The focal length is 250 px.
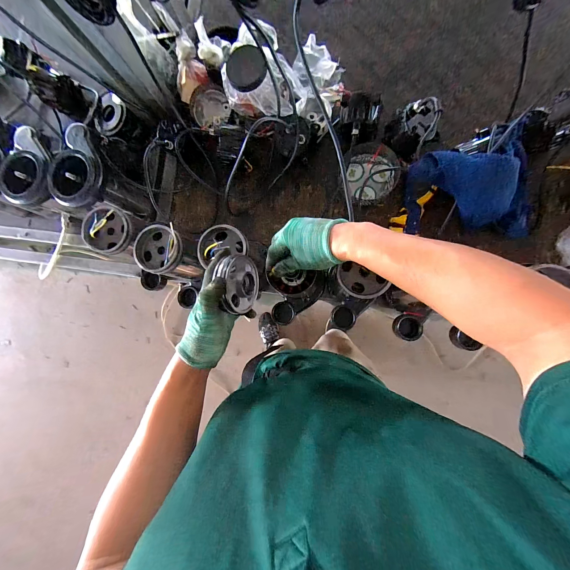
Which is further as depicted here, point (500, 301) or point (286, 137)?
point (286, 137)

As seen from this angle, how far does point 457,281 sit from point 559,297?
7.9 centimetres

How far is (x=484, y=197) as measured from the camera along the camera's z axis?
511 millimetres

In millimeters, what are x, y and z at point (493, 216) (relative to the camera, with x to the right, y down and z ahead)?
(431, -142, 523)

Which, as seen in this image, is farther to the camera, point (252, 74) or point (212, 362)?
point (252, 74)

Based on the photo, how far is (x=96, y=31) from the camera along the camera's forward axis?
430mm

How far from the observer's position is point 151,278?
0.637 meters

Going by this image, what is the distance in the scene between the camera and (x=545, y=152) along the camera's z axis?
1.631 feet

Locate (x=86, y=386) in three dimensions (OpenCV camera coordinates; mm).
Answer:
(-1373, 704, 1754)

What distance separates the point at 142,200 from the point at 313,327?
992mm

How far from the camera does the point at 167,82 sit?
0.634 meters

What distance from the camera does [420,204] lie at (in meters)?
0.574

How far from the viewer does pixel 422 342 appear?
3.866 feet

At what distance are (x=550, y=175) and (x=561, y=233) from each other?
0.405 feet

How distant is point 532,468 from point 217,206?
2.250 feet

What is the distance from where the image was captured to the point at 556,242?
1.756 feet

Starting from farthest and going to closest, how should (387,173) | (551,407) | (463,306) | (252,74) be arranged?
(387,173)
(252,74)
(463,306)
(551,407)

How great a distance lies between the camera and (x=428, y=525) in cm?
15.2

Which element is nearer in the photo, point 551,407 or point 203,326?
point 551,407

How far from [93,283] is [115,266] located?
1.137 meters

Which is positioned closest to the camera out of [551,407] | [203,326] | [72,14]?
[551,407]

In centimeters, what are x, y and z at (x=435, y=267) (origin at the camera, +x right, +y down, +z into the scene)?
(16.5, -1.9, 27.7)

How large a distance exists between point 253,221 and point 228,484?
1.795 ft
